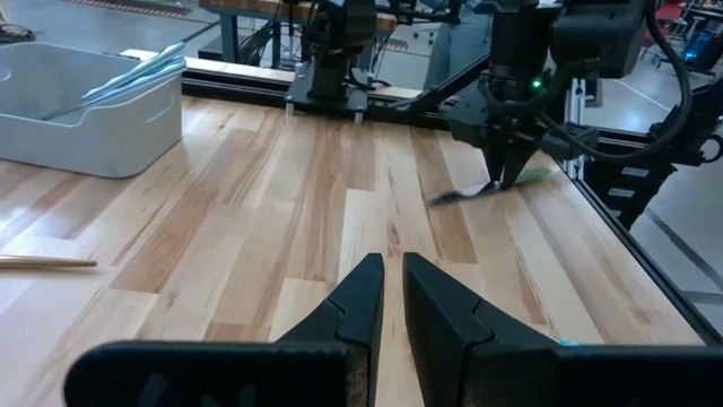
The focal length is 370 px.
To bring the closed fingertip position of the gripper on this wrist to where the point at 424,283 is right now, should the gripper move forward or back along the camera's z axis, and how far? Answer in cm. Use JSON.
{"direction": "back", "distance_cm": 2.7}

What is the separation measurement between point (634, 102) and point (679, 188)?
1133 mm

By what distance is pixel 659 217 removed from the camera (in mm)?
2114

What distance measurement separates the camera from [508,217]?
16.48 inches

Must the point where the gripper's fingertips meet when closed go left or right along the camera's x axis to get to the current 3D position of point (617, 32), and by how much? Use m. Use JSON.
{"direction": "right", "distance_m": 0.197}

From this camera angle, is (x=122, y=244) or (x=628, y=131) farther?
(x=628, y=131)

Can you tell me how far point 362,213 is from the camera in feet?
1.277

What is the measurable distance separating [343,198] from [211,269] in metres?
0.160

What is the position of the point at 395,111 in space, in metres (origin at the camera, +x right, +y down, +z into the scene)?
(0.051, -0.152, 0.582)

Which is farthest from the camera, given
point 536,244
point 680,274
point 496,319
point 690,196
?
point 690,196

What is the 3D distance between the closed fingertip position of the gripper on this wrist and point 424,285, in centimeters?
2.8

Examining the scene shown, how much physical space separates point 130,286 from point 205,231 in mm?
77

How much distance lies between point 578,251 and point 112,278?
1.421ft

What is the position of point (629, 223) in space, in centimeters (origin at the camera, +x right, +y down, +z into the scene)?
(49.1, 3.0, 67.0)

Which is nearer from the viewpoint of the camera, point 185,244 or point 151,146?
point 185,244

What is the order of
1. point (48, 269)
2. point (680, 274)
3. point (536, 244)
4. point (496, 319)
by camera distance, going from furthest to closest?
point (680, 274), point (536, 244), point (48, 269), point (496, 319)

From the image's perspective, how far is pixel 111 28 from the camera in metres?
3.546

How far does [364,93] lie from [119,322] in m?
0.479

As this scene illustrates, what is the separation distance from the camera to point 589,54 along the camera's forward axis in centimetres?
31.6

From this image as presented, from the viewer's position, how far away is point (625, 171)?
24.41 inches

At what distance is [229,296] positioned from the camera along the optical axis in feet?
0.919

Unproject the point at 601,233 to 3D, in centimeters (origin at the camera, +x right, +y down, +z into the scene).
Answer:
(27.3, 3.1, 41.8)

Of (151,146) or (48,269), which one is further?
(151,146)

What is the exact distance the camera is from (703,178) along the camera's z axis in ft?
8.719

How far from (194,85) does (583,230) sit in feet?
1.900

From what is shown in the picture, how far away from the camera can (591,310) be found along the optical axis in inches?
12.55

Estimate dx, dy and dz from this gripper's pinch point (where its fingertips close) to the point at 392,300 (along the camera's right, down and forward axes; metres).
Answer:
(0.013, 0.057, 0.190)
